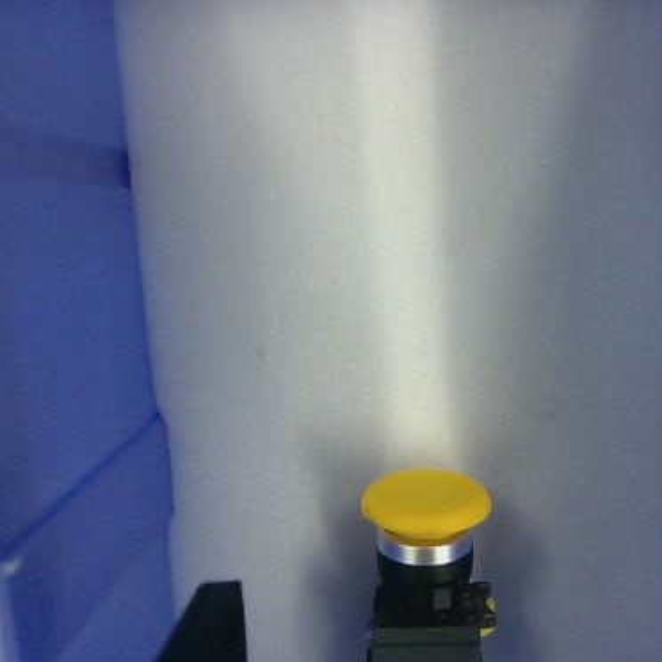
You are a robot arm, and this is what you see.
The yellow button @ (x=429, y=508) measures 1.5 inches across.
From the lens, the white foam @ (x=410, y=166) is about 10.2 inches away.
